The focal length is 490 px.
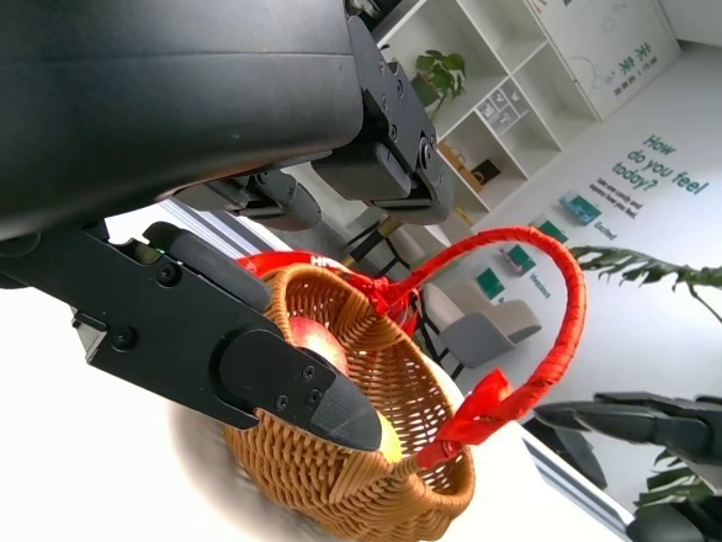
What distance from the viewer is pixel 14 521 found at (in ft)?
0.58

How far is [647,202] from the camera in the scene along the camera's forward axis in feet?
9.80

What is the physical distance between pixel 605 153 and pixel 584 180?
242 millimetres

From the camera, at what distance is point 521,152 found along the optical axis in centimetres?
401.7

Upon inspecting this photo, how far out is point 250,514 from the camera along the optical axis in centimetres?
26.4

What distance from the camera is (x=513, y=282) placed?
3.43 m

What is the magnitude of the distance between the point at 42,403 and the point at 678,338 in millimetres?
2840

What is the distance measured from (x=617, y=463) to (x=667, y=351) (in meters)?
0.62

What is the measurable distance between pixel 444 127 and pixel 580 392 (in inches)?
82.79

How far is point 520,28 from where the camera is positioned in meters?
3.47

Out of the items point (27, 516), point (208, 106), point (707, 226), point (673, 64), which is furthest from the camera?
point (673, 64)

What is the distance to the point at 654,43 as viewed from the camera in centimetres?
339.2

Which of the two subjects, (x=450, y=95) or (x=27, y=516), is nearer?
(x=27, y=516)

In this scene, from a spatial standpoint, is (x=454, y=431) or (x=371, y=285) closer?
(x=454, y=431)

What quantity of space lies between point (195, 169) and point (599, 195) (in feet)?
11.96

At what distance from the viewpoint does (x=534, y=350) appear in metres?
3.03

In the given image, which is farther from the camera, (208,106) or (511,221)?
(511,221)

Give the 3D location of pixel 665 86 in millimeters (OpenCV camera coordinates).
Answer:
(2122, -1284, 3364)

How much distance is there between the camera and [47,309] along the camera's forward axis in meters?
0.25

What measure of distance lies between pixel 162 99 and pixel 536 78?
13.498 ft

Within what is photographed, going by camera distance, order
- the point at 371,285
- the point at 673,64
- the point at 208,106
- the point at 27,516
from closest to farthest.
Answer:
the point at 208,106
the point at 27,516
the point at 371,285
the point at 673,64

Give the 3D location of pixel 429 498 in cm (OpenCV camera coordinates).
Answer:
(3.5, 11.6, 24.8)

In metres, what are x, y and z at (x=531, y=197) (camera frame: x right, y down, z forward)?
(1.310, -0.564, 3.746)
